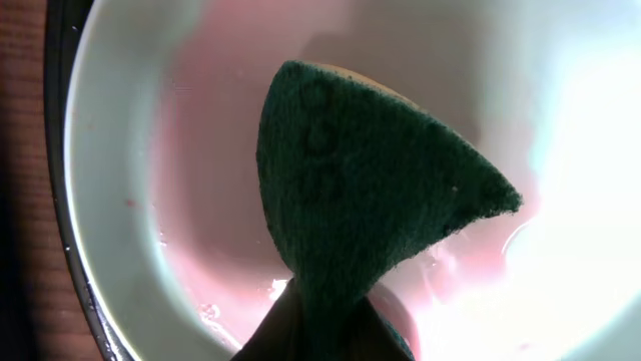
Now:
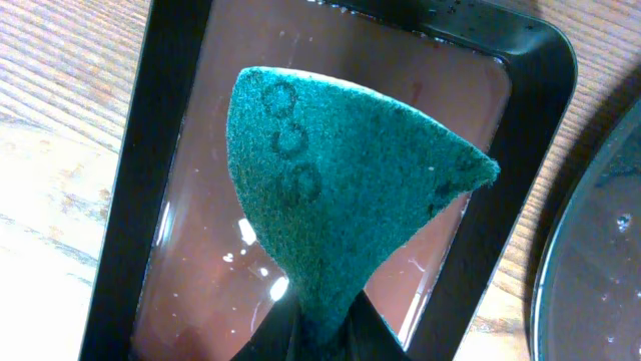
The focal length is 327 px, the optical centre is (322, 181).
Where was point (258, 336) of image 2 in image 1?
on the gripper
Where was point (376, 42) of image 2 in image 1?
out of view
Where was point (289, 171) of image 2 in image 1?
moved
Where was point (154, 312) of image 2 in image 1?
out of view
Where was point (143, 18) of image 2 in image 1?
out of view
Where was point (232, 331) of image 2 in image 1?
out of view
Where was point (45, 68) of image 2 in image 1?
out of view
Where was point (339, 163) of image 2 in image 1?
moved
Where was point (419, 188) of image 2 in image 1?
moved
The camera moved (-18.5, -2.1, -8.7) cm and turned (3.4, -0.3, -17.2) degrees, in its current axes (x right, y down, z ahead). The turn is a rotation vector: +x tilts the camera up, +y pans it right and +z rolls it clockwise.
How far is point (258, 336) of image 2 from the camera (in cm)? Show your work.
Match in image 1: it moves with the camera, so can't triangulate
Depth ≈ 6.6 cm
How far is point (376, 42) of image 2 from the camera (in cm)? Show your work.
Match in image 1: out of view, so can't triangulate
Depth ≈ 17.5 cm
